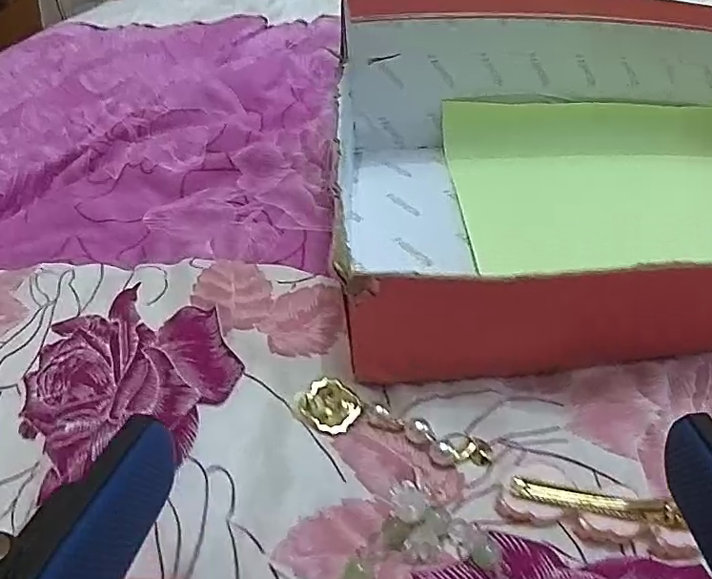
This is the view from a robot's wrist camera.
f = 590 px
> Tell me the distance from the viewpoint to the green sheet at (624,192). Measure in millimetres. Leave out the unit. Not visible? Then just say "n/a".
264
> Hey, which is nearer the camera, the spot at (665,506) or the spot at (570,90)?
spot at (665,506)
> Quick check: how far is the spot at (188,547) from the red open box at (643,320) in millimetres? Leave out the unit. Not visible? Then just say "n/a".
153
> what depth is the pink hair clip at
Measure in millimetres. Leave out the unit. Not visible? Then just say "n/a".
147
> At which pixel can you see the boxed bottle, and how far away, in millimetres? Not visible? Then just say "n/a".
n/a
